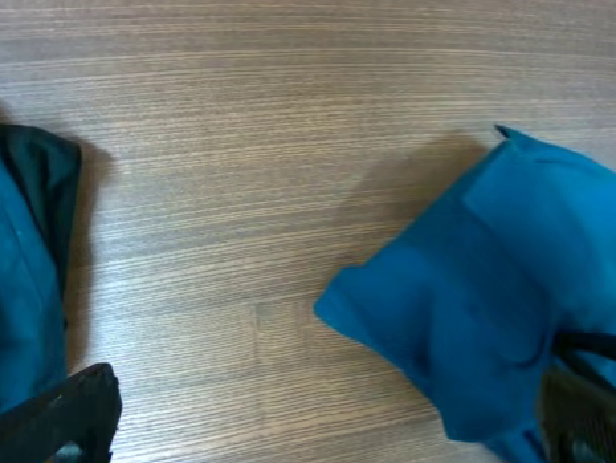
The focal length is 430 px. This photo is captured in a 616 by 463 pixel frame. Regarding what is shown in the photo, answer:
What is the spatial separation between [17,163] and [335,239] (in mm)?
202

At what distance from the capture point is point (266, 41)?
320mm

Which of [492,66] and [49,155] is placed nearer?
[49,155]

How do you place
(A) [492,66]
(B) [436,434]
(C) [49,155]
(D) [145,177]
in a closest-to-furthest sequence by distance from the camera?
(C) [49,155], (D) [145,177], (B) [436,434], (A) [492,66]

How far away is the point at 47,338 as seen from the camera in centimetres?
25.3

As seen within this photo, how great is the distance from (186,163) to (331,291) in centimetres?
13.5

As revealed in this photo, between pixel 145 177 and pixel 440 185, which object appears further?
pixel 440 185

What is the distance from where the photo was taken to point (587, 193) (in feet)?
0.848

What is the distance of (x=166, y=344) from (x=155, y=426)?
55 millimetres

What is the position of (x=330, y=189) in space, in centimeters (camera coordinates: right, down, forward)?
(1.7, -3.2, 32.1)

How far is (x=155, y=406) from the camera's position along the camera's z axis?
0.294m

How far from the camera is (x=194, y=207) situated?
0.305 m

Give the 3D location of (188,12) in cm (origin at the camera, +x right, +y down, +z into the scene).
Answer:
(-8.5, -15.7, 31.2)

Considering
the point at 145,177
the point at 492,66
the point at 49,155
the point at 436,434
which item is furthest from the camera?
the point at 492,66

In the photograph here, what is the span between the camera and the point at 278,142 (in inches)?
12.48

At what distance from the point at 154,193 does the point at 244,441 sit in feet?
0.601

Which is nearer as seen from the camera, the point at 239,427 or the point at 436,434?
the point at 239,427

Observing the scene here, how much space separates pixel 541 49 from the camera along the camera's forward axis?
1.173ft

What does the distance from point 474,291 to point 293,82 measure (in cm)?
19.6

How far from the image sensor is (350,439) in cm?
31.3

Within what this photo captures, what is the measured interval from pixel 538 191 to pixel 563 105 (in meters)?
0.156

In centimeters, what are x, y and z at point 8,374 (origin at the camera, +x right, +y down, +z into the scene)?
(-16.3, 7.8, 24.2)

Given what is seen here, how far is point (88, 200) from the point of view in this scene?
294 millimetres
